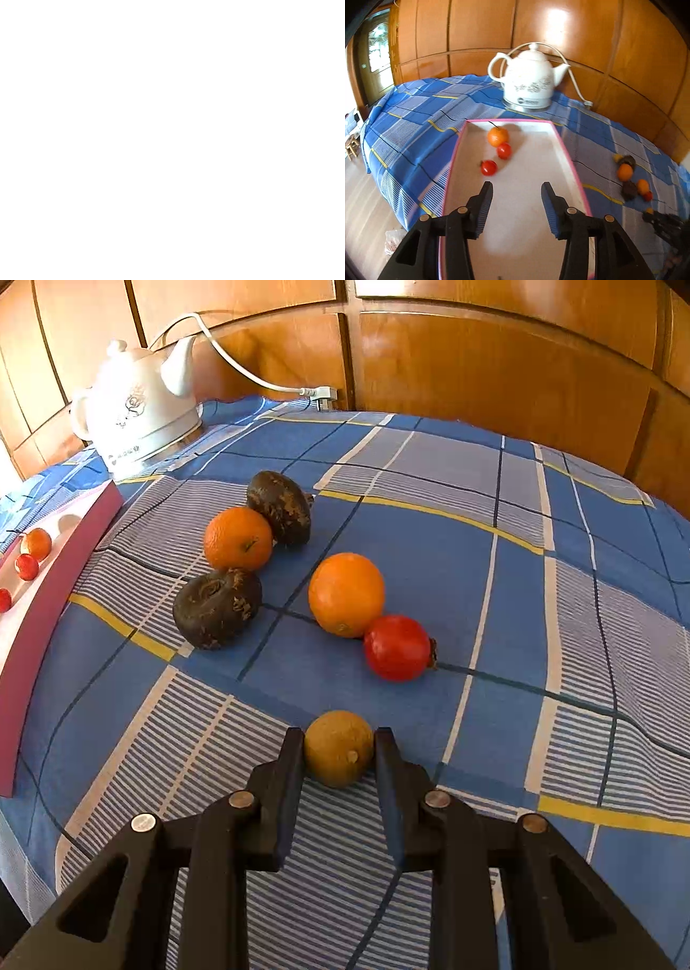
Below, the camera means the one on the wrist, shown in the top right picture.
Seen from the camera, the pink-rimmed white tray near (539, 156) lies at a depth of 24.5 cm.
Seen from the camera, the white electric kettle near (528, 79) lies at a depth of 29.9 cm.
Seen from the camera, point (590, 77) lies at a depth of 38.7 cm.
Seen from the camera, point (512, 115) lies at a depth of 34.3 cm.
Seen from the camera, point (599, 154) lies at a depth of 27.3 cm.
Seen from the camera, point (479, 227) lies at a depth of 6.9 cm.
